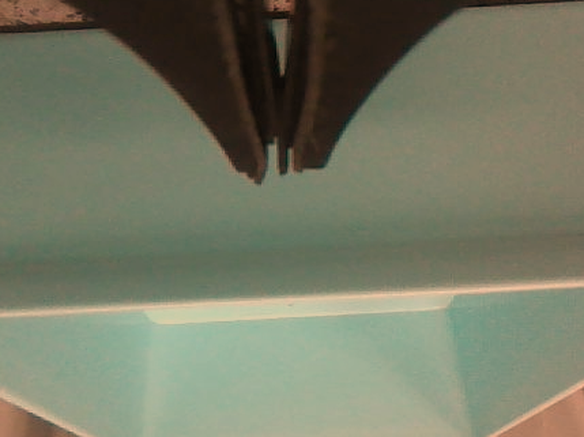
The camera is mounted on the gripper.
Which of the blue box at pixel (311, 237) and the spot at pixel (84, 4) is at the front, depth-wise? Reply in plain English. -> I'd say the spot at pixel (84, 4).
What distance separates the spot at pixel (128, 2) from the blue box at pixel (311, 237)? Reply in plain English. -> Best guess: 11.7 cm.
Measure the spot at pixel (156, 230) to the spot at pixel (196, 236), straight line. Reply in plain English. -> 1.1 cm
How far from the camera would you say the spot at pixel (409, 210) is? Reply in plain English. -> Roughly 18.3 cm from the viewpoint.
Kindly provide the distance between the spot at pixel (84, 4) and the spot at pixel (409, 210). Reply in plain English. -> roughly 12.8 cm
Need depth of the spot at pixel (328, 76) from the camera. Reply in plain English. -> Maybe 8.7 cm.
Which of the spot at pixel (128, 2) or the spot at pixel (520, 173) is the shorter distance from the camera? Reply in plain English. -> Going with the spot at pixel (128, 2).
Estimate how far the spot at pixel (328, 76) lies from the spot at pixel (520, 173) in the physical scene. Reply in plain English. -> Estimated: 11.8 cm.
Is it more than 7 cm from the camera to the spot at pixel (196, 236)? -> Yes
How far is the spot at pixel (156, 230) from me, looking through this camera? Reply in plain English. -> Looks like 18.2 cm.
